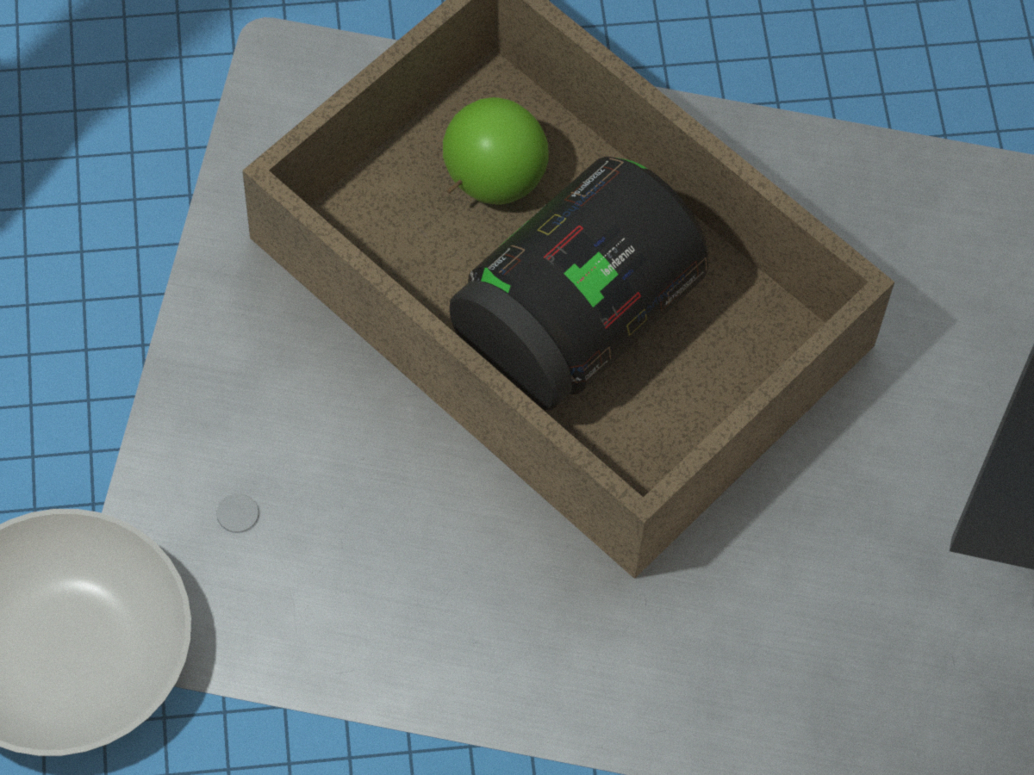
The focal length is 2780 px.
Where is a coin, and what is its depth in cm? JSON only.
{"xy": [237, 513], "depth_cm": 151.0}
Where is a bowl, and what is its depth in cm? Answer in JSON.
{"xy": [84, 630], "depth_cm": 147.5}
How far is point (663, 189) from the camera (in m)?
1.506
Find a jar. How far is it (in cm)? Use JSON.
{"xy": [582, 280], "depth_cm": 148.2}
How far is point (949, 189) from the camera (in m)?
1.618
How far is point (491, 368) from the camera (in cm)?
147.3
